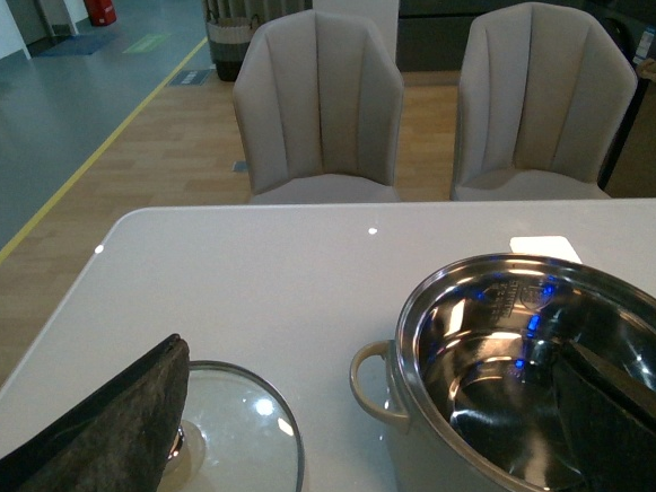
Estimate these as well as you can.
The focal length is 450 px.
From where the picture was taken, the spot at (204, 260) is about 683 millimetres away.
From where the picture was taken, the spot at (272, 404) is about 464 millimetres away.
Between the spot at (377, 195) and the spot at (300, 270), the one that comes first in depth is the spot at (300, 270).
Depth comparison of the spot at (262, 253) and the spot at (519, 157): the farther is the spot at (519, 157).
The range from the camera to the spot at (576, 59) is 1275 millimetres.
